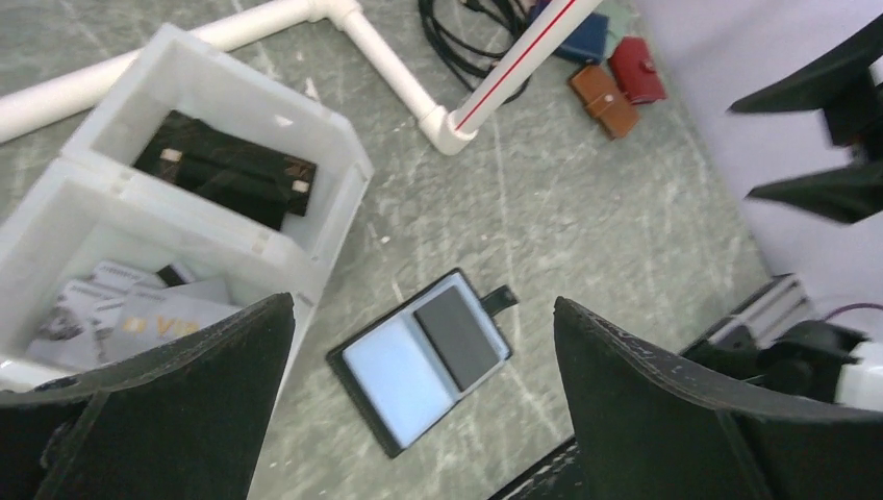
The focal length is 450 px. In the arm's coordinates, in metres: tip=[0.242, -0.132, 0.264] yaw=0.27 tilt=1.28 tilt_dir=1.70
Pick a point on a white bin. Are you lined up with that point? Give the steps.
White bin: pixel (99, 213)
Going straight down, the gripper lands at: (296, 372)
Offset right in the image ≈ -0.149 m
Offset up in the image ≈ 0.092 m
Image right, in the arm's axes = (cos(yaw), sin(yaw)) = (cos(0.27), sin(0.27)) = (0.964, 0.267)
Image up, in the arm's axes = (-sin(yaw), cos(yaw)) = (-0.267, 0.964)
Move = offset right × image right + offset up × image up = -0.149 × (0.964, 0.267) + 0.092 × (-0.267, 0.964) = (-0.168, 0.049) m
Goal = tip + move = (0.242, -0.132) + (-0.168, 0.049) = (0.074, -0.083) m
Length of the move = √((-0.168)² + 0.049²) = 0.175 m
Lined up (within 0.02 m)? 0.175 ≥ 0.02, so no
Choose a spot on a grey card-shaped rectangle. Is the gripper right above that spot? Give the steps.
Grey card-shaped rectangle: pixel (446, 317)
Going straight down, the gripper lands at: (296, 372)
Offset right in the image ≈ 0.126 m
Offset up in the image ≈ 0.057 m
Image right, in the arm's axes = (cos(yaw), sin(yaw)) = (cos(0.27), sin(0.27)) = (0.964, 0.267)
Image up, in the arm's axes = (-sin(yaw), cos(yaw)) = (-0.267, 0.964)
Move = offset right × image right + offset up × image up = 0.126 × (0.964, 0.267) + 0.057 × (-0.267, 0.964) = (0.106, 0.089) m
Goal = tip + move = (0.242, -0.132) + (0.106, 0.089) = (0.348, -0.043) m
Length of the move = √(0.106² + 0.089²) = 0.138 m
Lined up (within 0.02 m)? 0.138 ≥ 0.02, so no
